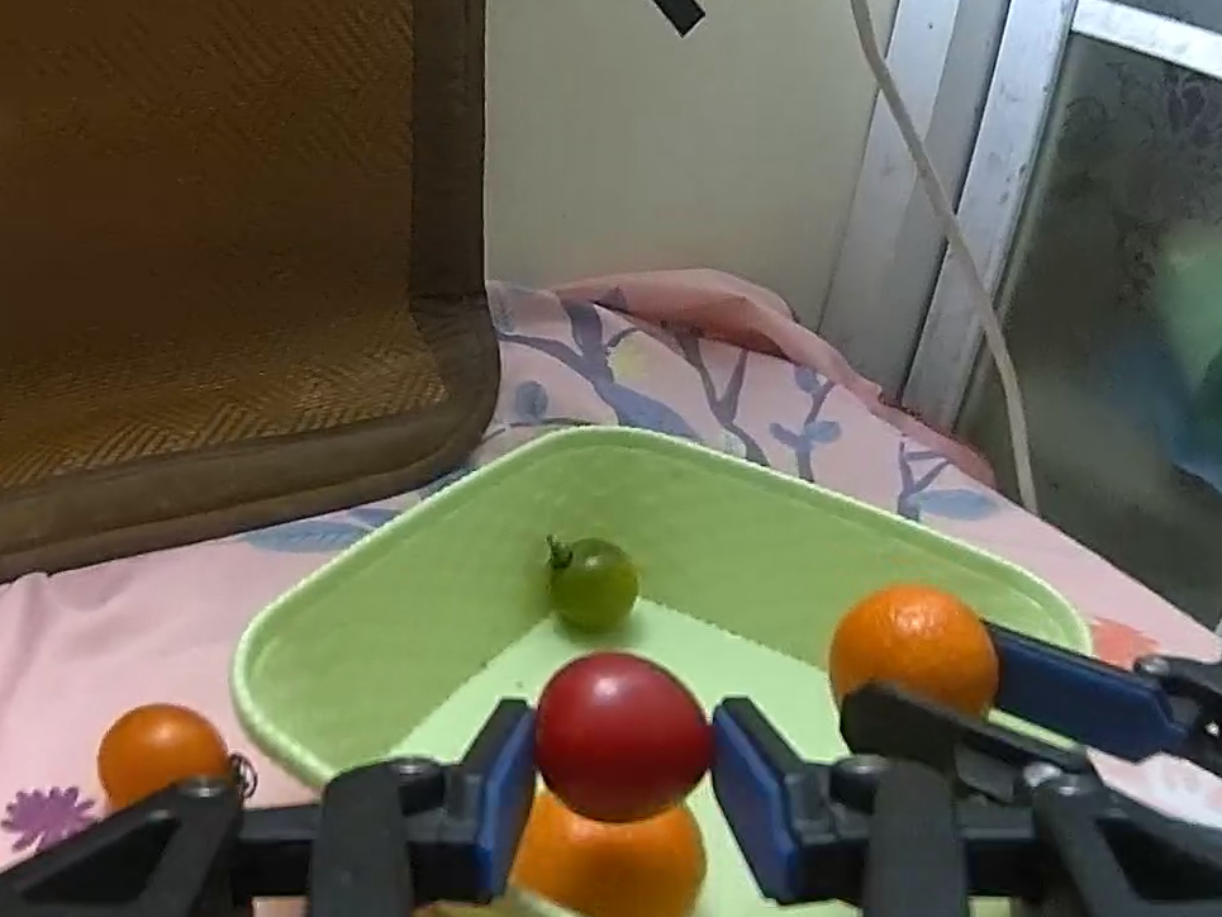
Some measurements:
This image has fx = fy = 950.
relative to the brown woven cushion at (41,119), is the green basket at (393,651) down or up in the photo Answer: down
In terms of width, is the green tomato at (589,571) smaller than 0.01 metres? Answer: no
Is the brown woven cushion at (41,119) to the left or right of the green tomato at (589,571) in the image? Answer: left
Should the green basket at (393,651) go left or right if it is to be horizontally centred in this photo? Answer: right
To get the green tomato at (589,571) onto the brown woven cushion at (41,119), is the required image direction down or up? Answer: up
